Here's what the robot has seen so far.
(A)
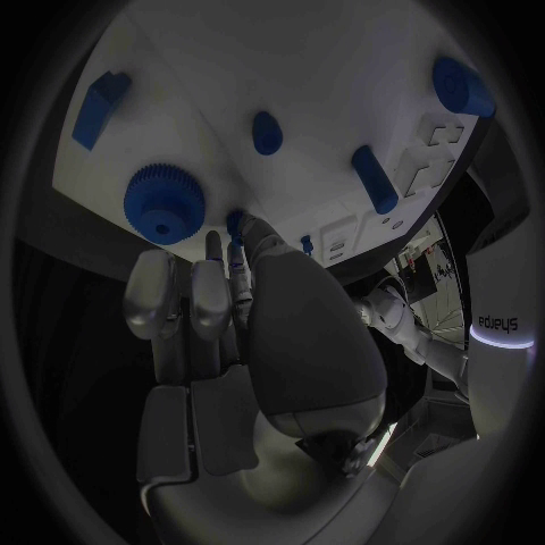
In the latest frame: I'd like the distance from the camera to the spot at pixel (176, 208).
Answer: Approximately 0.086 meters.
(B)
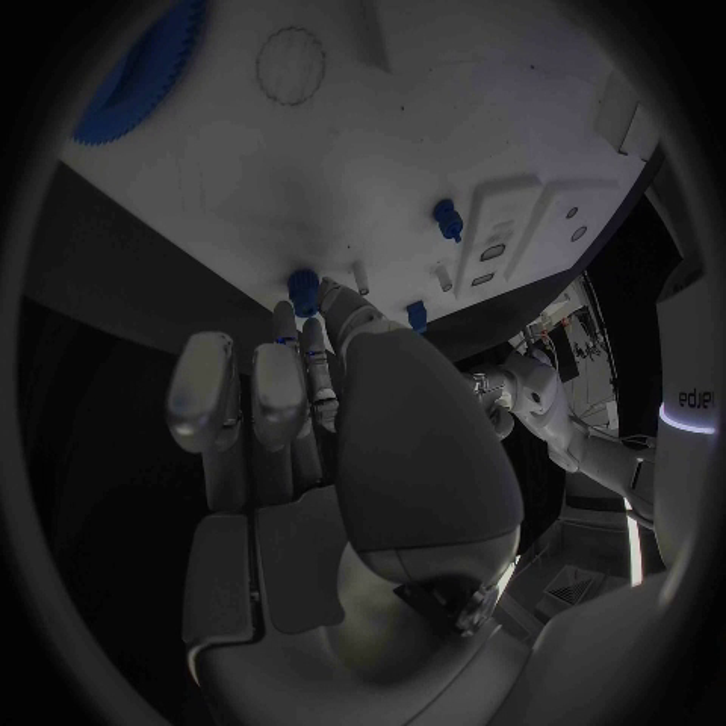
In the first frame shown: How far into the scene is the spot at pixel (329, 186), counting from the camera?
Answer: Somewhere near 0.107 meters.
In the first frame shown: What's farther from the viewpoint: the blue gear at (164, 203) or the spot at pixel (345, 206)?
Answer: The spot at pixel (345, 206), by depth.
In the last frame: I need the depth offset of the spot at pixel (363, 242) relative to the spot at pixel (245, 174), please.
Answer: About 0.055 meters further away.
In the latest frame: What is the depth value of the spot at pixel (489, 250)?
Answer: 0.135 meters from the camera.
